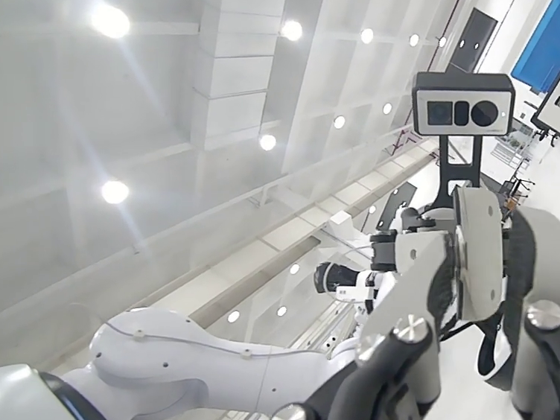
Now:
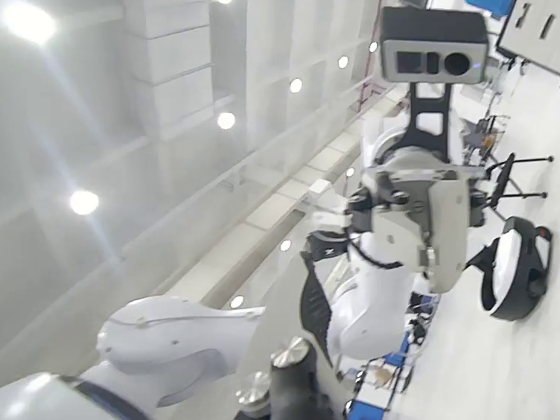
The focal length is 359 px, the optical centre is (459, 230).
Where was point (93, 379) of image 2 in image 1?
[73, 382]
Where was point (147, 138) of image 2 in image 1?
[190, 145]
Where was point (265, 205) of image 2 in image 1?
[285, 227]
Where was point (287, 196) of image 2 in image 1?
[307, 221]
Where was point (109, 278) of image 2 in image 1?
[118, 268]
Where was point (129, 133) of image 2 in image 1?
[175, 137]
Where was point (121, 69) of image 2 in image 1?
[182, 79]
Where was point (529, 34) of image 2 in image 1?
out of view
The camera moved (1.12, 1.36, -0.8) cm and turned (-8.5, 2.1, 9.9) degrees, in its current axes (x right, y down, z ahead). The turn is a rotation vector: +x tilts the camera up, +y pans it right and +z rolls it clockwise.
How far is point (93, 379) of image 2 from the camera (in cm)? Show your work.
In image 1: (73, 382)
Lens distortion: too large to triangulate
Depth by eye ≈ 36.0 cm
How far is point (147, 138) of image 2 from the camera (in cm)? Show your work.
In image 1: (190, 145)
Lens distortion: too large to triangulate
Depth by eye ≈ 324.7 cm
